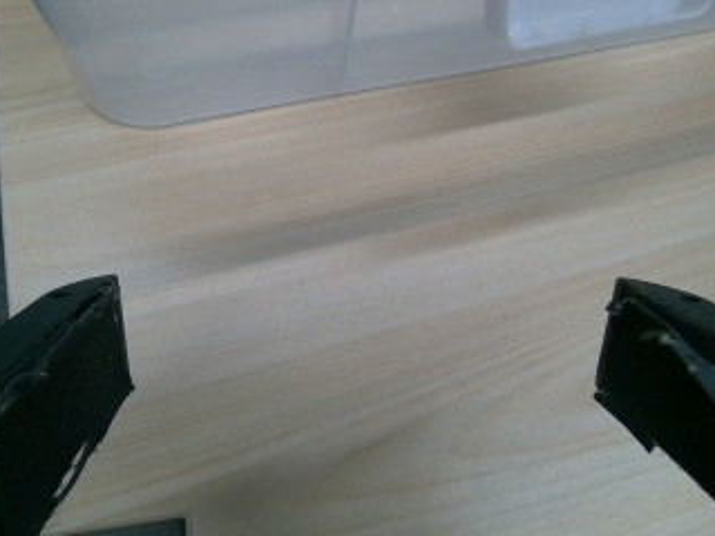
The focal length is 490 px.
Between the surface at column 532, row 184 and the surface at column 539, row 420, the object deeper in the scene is the surface at column 532, row 184.
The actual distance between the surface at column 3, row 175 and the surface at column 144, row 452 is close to 10 cm.
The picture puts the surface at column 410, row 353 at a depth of 15 cm.
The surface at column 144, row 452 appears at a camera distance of 13 cm.
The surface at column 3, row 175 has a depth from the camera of 15 cm.
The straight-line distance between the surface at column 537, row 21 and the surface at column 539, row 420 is 11 cm.
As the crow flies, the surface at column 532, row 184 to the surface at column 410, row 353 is 8 cm.
